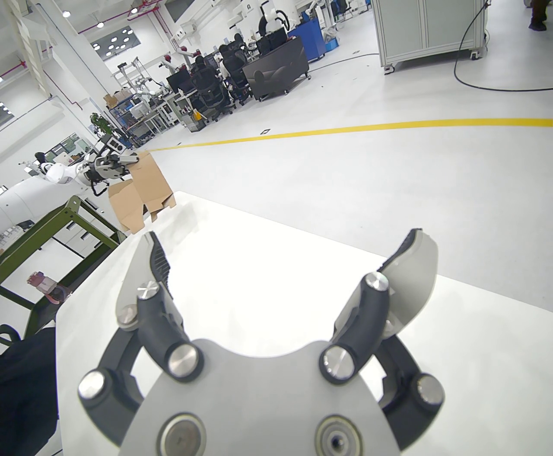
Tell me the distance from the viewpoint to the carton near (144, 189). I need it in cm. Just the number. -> 57.3
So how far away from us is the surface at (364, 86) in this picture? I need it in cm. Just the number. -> 244.9
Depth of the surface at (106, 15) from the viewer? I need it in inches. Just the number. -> 218.7
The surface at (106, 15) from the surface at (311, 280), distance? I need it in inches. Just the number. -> 377.5
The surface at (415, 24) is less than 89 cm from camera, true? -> No.
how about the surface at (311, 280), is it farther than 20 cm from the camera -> Yes.
